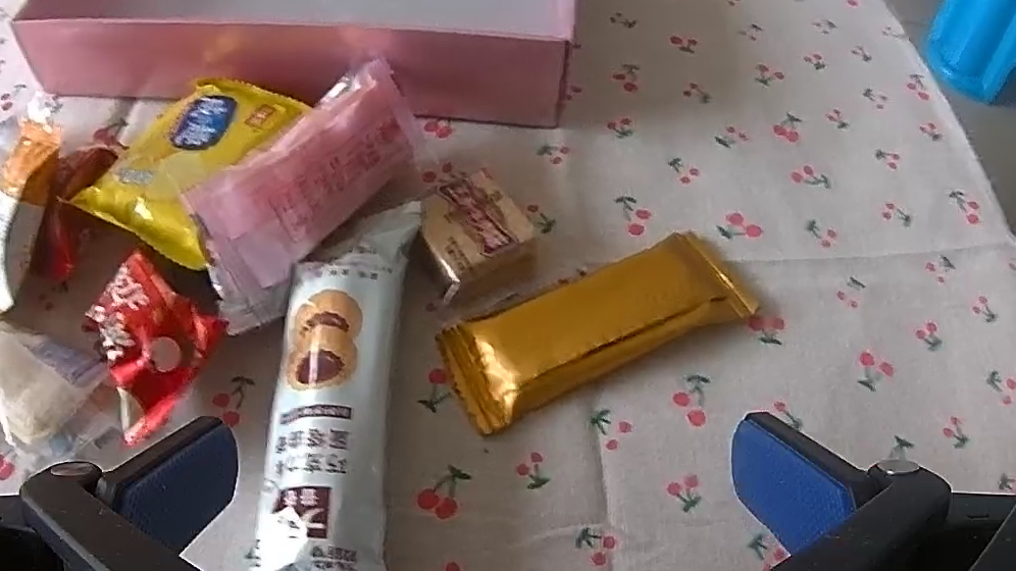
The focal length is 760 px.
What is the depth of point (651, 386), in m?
0.242
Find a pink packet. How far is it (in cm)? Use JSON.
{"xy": [312, 189], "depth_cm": 24.1}
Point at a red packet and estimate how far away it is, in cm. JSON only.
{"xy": [149, 342], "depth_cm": 21.8}
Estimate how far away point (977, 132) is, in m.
0.768
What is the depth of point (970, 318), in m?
0.251
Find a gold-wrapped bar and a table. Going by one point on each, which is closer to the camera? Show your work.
Gold-wrapped bar: at (588, 331), depth ≈ 24.1 cm
Table: at (843, 107), depth ≈ 32.5 cm
Compare the depths: 24.1 < 32.5
Closer: gold-wrapped bar
